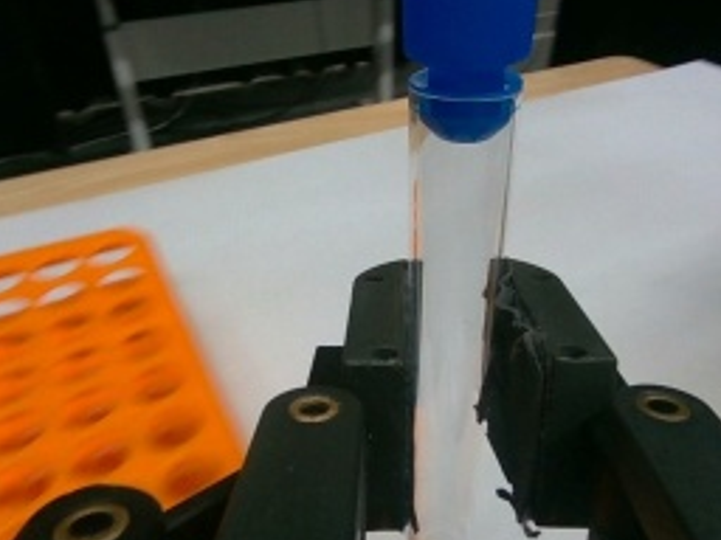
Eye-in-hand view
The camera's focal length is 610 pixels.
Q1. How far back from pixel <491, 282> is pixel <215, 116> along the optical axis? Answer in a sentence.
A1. Depth-wise, pixel <215, 116> exceeds pixel <491, 282> by 1990 millimeters.

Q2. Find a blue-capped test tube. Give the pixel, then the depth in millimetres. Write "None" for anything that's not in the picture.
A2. <460, 305>, 78 millimeters

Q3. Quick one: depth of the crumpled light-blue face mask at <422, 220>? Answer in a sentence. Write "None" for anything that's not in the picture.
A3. None

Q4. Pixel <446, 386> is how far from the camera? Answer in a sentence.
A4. Pixel <446, 386> has a depth from the camera of 83 millimeters.

